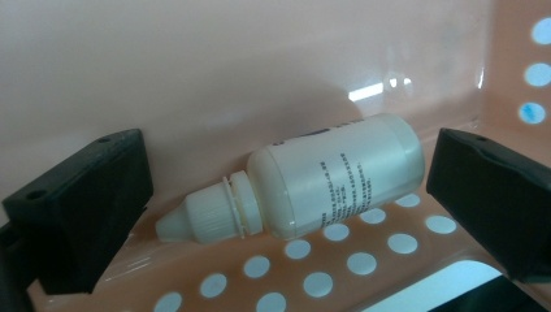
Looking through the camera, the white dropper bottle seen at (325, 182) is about 8.3 centimetres away.
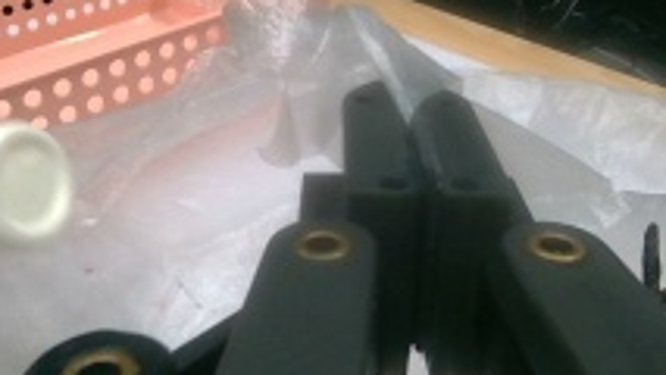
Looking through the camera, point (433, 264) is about 8.2 centimetres away.
